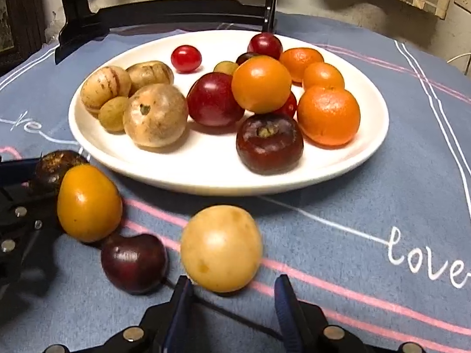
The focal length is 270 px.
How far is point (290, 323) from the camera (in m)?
0.086
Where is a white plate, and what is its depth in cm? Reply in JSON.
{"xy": [207, 165], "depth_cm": 16.6}
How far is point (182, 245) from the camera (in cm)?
11.6
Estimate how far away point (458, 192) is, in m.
0.155
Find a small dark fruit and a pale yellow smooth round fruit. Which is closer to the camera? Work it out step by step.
Small dark fruit: at (270, 139), depth ≈ 15.0 cm
Pale yellow smooth round fruit: at (221, 240), depth ≈ 10.4 cm
Compare the depths: 10.4 < 15.0
Closer to the camera: pale yellow smooth round fruit
